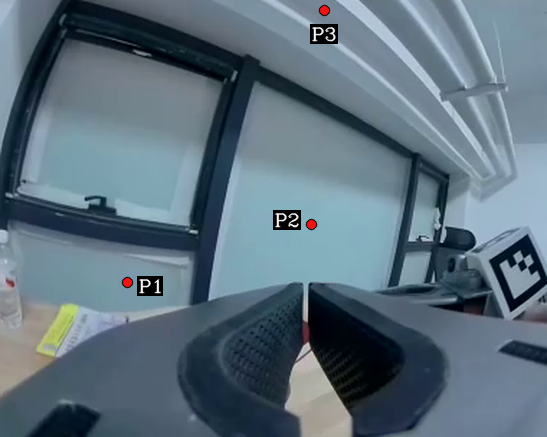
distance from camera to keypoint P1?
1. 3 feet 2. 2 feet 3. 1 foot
1
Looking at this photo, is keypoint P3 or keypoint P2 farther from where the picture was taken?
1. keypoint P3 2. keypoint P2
2
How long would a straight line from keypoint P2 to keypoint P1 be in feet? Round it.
3 feet
